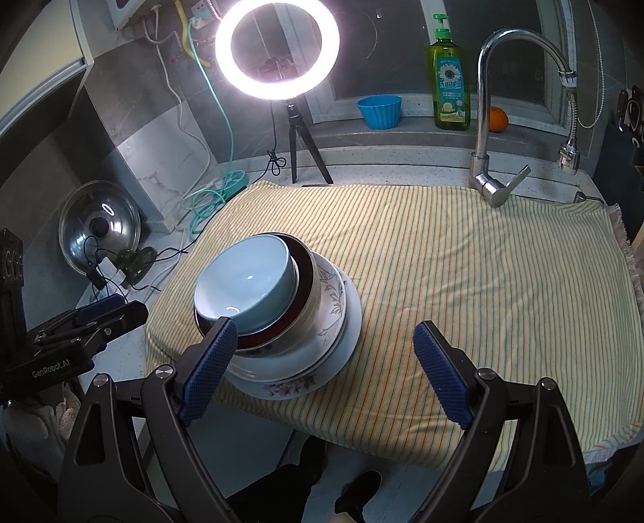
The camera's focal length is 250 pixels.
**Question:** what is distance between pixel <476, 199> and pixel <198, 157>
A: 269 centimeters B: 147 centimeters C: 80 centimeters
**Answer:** C: 80 centimeters

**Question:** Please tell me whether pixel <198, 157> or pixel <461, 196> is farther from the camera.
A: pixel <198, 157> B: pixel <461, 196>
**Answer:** A: pixel <198, 157>

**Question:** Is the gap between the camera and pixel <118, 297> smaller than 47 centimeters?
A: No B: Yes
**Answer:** B: Yes

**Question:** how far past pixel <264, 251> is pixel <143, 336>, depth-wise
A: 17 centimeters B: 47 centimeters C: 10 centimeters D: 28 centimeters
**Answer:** A: 17 centimeters

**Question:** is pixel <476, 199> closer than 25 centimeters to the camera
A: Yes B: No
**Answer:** B: No

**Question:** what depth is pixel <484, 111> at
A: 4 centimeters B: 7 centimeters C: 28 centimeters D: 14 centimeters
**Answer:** C: 28 centimeters

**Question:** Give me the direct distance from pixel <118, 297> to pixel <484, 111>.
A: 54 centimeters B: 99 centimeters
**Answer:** A: 54 centimeters

